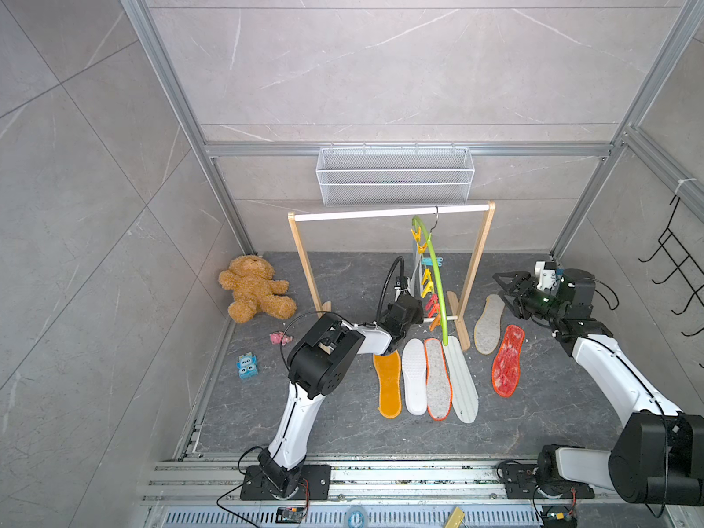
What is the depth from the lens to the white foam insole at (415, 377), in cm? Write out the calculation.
Opposite edges: (415, 339), (415, 415)
True size ≈ 22.2 cm
Size in pixels = 415 - 339 = 76 px
Focal length ≈ 320 px
Depth = focal length · true size / size in pixels = 320 · 22.2 / 76 = 93.5 cm
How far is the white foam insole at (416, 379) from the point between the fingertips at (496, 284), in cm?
34.8
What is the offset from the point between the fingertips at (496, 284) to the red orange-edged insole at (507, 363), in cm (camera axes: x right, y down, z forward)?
7.0, 23.5, 11.8
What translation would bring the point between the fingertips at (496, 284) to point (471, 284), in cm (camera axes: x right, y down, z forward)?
-5.2, 0.3, 5.1
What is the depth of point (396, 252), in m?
1.24
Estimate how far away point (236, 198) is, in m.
1.09
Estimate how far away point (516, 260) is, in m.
1.22
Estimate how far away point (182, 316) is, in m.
0.86
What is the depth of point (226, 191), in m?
1.05
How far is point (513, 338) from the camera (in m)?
1.00
